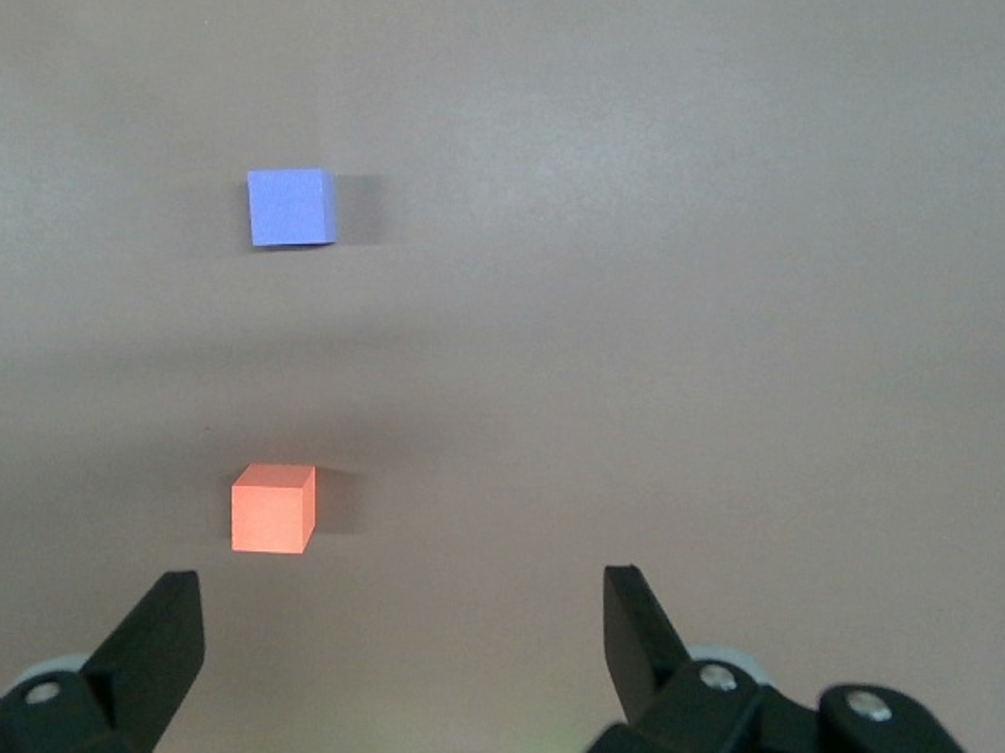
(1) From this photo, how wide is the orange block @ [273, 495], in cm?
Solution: Around 6.9 centimeters across.
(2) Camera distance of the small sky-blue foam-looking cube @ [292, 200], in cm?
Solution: About 55.1 centimeters from the camera.
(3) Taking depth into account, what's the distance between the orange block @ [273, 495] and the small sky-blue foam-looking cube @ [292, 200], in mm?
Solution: roughly 251 millimeters
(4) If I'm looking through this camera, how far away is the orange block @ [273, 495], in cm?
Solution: Maybe 58.7 centimeters.
